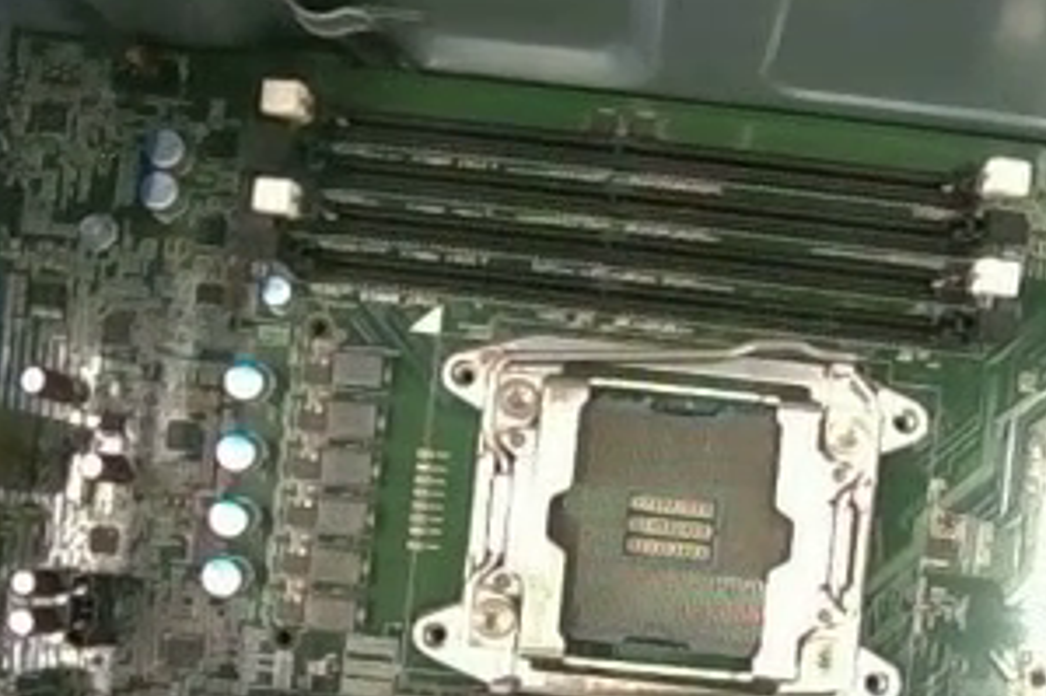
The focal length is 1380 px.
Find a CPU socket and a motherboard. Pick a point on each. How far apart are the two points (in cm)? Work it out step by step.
CPU socket: pixel (676, 498), depth ≈ 29.4 cm
Motherboard: pixel (543, 568), depth ≈ 29.2 cm
Offset in the image plane ≈ 3.2 cm
Depth offset = 29.4 - 29.2 = 0.2 cm
Straight-line distance = √(offset in the image plane² + depth offset²) = √(3.2² + 0.2²) = 3.2 cm
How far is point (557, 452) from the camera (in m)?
0.292
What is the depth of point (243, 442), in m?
0.294
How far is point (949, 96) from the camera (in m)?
0.282
